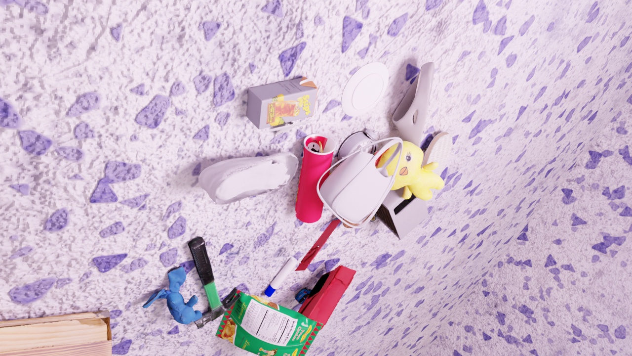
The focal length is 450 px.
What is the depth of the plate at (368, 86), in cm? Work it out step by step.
Opposite edges: (384, 64), (345, 113)
Physical span across the line of sight ~ 13.9 cm
Span in pixels = sqrt((384 - 345)**2 + (113 - 64)**2) = 63 px
Distance from the camera = focal length * physical span / span in pixels = 450 * 13.9 / 63 = 99.3 cm
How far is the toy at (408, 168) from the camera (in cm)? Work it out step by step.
Opposite edges: (382, 154), (432, 197)
Physical span across the line of sight ~ 16.6 cm
Span in pixels = sqrt((432 - 382)**2 + (197 - 154)**2) = 66 px
Distance from the camera = focal length * physical span / span in pixels = 450 * 16.6 / 66 = 113.2 cm
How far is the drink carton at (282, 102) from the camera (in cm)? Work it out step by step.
Opposite edges: (246, 111), (317, 95)
Physical span across the line of sight ~ 13.6 cm
Span in pixels = sqrt((317 - 246)**2 + (111 - 95)**2) = 73 px
Distance from the camera = focal length * physical span / span in pixels = 450 * 13.6 / 73 = 83.8 cm
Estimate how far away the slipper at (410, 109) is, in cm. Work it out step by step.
Opposite edges: (429, 62), (415, 144)
Physical span across the line of sight ~ 20.2 cm
Span in pixels = sqrt((429 - 415)**2 + (144 - 62)**2) = 83 px
Distance from the camera = focal length * physical span / span in pixels = 450 * 20.2 / 83 = 109.5 cm
